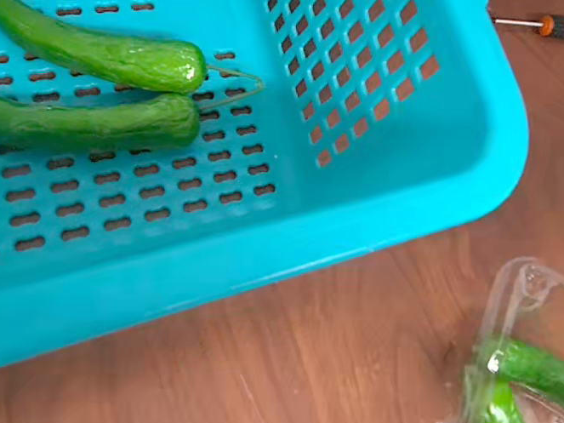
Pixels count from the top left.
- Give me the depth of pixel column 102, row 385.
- 21.8 cm
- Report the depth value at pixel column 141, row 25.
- 25.5 cm
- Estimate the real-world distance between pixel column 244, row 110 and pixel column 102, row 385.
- 11.7 cm
